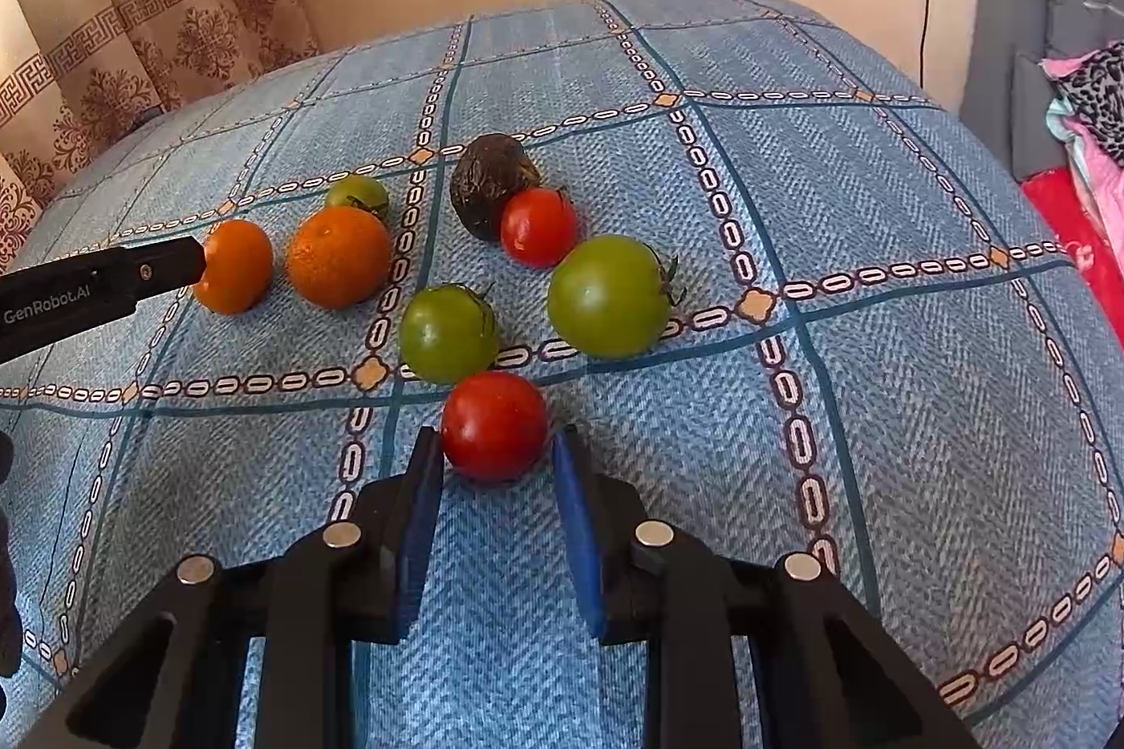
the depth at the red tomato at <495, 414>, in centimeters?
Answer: 11.6
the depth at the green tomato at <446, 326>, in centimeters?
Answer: 13.7
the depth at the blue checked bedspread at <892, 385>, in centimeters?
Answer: 10.7
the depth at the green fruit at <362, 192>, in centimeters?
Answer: 19.7
